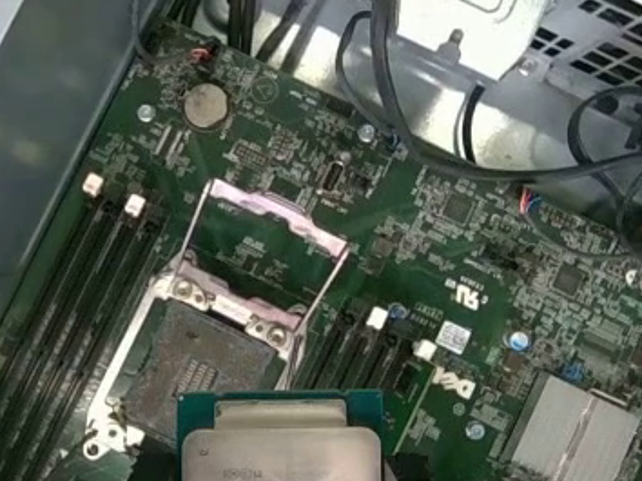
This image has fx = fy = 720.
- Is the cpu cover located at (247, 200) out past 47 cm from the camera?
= no
